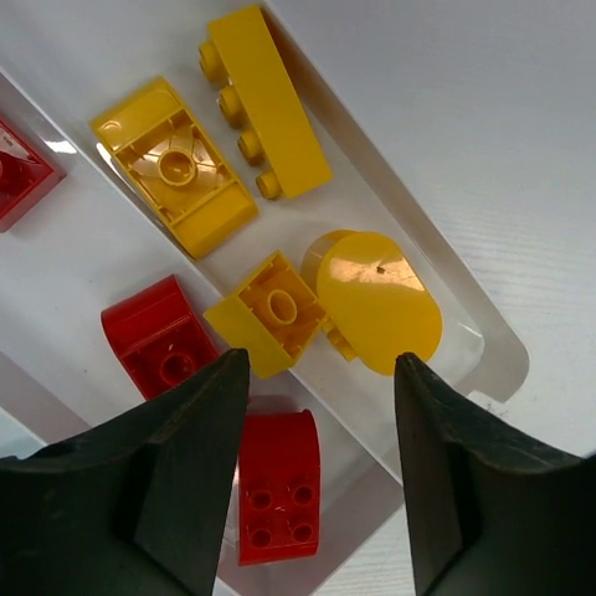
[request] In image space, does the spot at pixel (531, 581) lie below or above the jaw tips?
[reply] Below
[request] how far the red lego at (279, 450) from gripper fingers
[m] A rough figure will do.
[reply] 0.05 m
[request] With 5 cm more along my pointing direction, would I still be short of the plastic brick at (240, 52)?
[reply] Yes
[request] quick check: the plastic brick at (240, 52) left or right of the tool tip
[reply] Left
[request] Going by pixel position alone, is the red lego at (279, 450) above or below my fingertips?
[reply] Below
